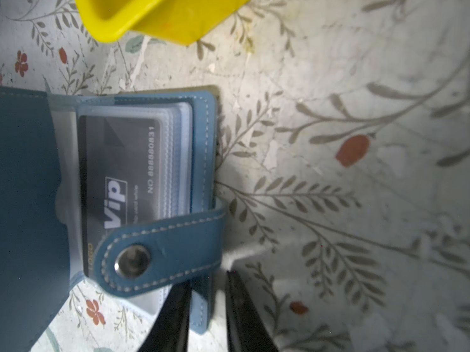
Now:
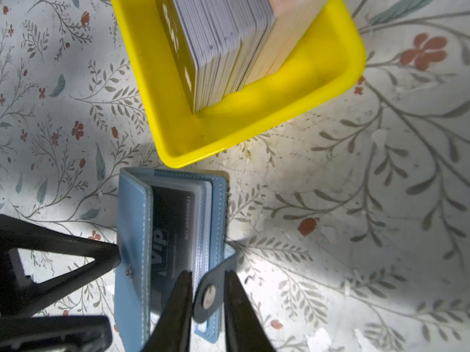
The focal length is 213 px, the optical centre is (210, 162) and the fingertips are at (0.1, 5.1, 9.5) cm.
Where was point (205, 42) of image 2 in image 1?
out of view
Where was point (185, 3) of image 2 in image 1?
out of view
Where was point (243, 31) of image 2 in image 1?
out of view
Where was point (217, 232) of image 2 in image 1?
[203, 178]
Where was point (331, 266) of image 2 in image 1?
[396, 214]
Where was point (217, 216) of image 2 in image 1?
[202, 155]
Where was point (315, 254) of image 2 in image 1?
[366, 196]
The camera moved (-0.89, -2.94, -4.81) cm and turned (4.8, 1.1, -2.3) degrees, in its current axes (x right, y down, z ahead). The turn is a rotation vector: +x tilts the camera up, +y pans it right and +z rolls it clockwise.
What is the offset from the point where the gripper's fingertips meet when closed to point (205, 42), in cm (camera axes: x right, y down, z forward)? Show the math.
In image 1: out of view, so can't triangulate
Estimated depth: about 8.9 cm
Right of the camera: about -0.2 cm
Down from the camera: about -4.7 cm
From the fingertips = (right, down, depth) - fingertips = (-0.2, -4.7, 8.9) - (0.1, 5.1, 9.5) = (-0.3, -9.8, -0.6) cm
Between the fingers? no
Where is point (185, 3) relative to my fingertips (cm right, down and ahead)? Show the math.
In image 1: out of view, so can't triangulate
Estimated depth: about 9.2 cm
Right of the camera: about -1.0 cm
Down from the camera: about -6.5 cm
From the fingertips = (right, down, depth) - fingertips = (-1.0, -6.5, 9.2) - (0.1, 5.1, 9.5) = (-1.1, -11.6, -0.3) cm
Between the fingers? no
